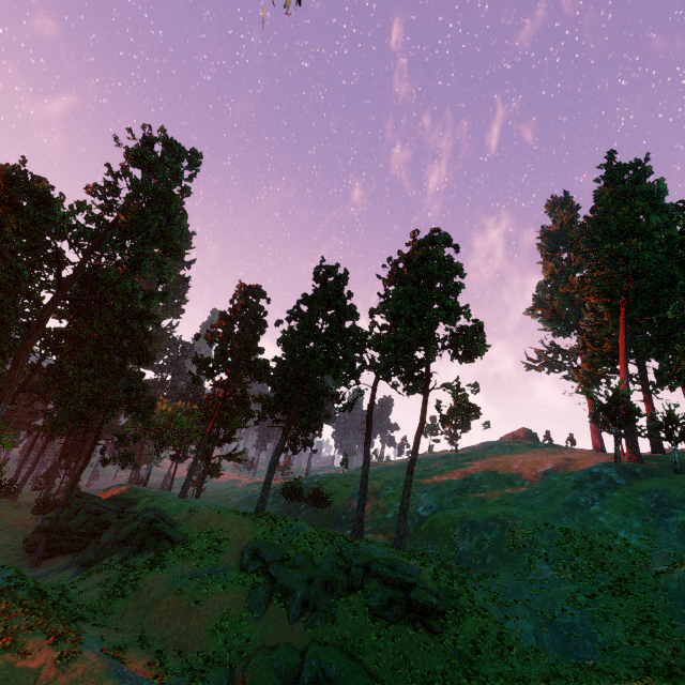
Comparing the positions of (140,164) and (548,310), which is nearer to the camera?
(140,164)

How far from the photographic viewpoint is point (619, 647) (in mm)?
19406

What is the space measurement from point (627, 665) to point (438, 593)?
9.92 metres

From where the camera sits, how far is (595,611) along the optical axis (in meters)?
21.7

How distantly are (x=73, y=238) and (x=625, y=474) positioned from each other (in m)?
67.2

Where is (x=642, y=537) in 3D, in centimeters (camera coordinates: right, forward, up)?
(2427, 2769, -1579)

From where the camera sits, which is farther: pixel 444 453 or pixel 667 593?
pixel 444 453

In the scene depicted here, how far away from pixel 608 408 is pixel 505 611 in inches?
1225

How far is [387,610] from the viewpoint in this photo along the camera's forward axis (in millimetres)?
21234

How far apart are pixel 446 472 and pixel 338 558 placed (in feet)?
98.5

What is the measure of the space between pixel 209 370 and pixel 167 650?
28.1 metres

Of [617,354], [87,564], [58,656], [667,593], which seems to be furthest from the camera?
[617,354]

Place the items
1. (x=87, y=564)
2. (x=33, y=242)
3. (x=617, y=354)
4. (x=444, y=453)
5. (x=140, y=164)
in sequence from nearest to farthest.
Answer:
(x=87, y=564) → (x=33, y=242) → (x=140, y=164) → (x=617, y=354) → (x=444, y=453)

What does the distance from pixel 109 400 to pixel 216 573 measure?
24.4 m

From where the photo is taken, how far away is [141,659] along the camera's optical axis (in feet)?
61.1

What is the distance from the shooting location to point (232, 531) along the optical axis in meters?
28.7

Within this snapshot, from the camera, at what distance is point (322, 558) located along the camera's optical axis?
85.7 ft

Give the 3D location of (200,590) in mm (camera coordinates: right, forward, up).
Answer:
(-9627, 23250, -16820)

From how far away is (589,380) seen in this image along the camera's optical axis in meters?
65.1

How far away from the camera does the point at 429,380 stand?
37812mm

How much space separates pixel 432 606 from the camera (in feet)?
68.9

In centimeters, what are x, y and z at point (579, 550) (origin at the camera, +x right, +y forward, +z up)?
(1855, 2680, -1629)

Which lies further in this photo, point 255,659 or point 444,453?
point 444,453
